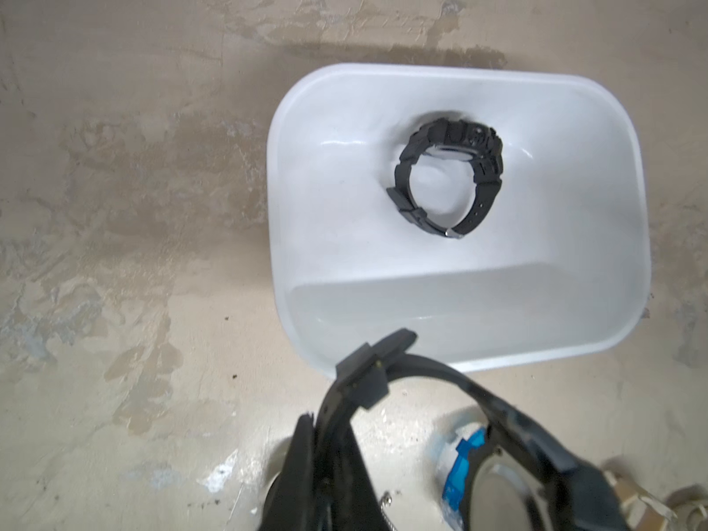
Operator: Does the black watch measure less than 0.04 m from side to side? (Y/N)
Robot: N
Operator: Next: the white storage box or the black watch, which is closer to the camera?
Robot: the black watch
